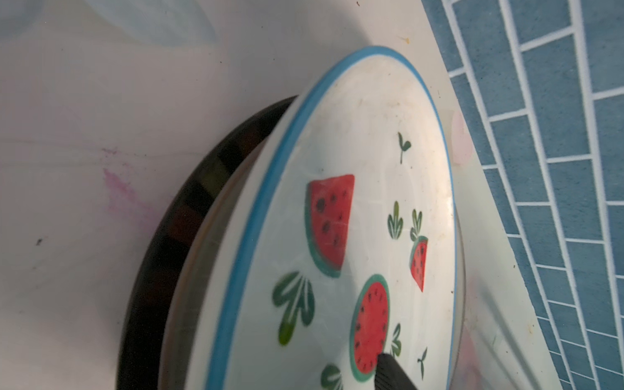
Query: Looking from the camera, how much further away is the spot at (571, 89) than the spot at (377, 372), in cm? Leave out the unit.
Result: 17.5
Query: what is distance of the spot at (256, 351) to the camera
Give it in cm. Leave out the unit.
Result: 7.8
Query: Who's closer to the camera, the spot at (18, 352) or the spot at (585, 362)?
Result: spot at (18, 352)
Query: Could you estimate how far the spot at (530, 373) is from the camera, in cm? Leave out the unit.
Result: 42.9
